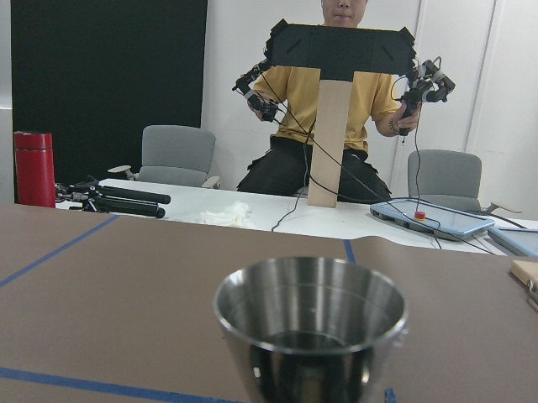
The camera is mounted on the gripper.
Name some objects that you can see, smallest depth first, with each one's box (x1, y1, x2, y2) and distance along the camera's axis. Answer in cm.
- red bottle: [13, 131, 55, 207]; 73.2 cm
- black tripod: [55, 175, 171, 218]; 88.0 cm
- laptop: [488, 228, 538, 257]; 96.2 cm
- white crumpled tissue: [200, 202, 256, 229]; 104.2 cm
- laptop: [370, 198, 495, 241]; 108.3 cm
- black panel: [266, 20, 415, 81]; 114.7 cm
- wooden post: [308, 80, 352, 207]; 118.4 cm
- gray office chair: [408, 149, 521, 214]; 213.2 cm
- gray office chair: [108, 125, 220, 188]; 229.4 cm

